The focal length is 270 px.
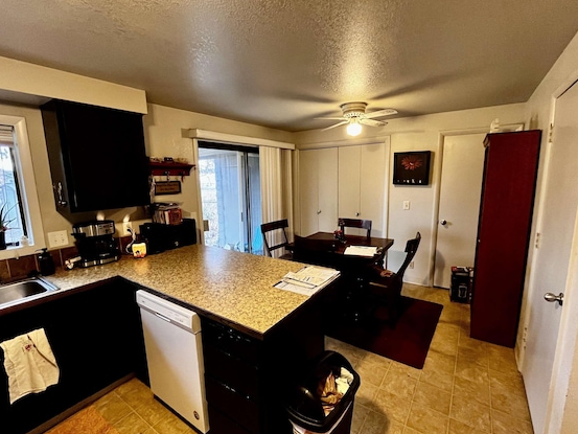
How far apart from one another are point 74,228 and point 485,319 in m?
3.47

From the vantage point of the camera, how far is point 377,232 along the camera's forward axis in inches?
151

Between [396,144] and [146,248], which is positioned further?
[396,144]

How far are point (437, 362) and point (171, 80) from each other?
3.00 meters

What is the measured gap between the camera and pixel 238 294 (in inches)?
58.6

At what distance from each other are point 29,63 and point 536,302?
354 centimetres

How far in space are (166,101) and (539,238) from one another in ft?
10.5

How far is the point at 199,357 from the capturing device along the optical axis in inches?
54.1

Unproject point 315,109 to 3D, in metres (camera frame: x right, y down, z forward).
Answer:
(0.28, -1.17, 2.89)

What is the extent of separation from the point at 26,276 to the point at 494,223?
3537mm

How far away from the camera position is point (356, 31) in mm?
1367

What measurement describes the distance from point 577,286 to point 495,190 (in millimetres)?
1297

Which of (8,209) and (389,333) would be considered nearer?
(8,209)

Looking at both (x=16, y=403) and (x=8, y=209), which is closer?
(x=16, y=403)

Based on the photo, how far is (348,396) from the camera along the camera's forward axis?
121 centimetres

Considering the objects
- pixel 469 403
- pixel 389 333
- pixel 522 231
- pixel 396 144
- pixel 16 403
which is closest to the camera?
pixel 16 403

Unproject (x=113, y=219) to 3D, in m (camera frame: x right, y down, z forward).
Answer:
(-1.55, 0.02, 2.35)

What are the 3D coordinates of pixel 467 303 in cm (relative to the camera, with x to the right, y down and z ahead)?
(207, 100, 307)

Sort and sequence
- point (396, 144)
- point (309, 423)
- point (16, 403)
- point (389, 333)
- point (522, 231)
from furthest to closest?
point (396, 144), point (389, 333), point (522, 231), point (16, 403), point (309, 423)

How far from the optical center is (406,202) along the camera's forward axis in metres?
3.55

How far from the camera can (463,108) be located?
2.99 m

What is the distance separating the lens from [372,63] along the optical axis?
1739 mm

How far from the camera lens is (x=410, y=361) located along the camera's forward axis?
2151mm
